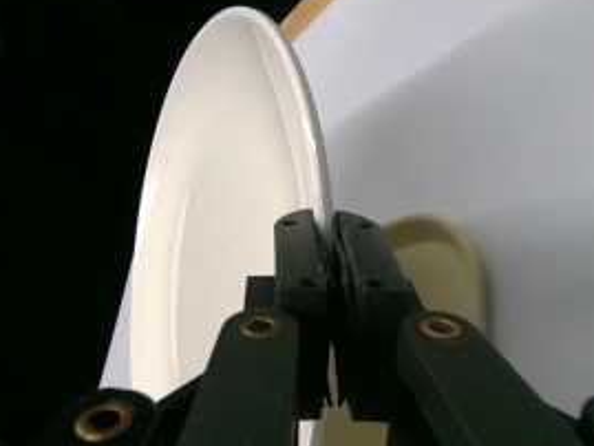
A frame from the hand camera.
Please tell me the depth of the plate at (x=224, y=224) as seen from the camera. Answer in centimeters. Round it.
21 centimeters, roughly.
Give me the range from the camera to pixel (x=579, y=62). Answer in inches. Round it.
Roughly 7 inches from the viewpoint.
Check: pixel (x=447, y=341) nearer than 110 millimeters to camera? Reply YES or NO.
YES.
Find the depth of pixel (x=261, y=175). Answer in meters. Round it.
I'd say 0.18 meters.
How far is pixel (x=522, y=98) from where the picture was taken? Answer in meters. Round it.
It's about 0.21 meters away.
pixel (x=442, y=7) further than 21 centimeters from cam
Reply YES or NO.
YES.
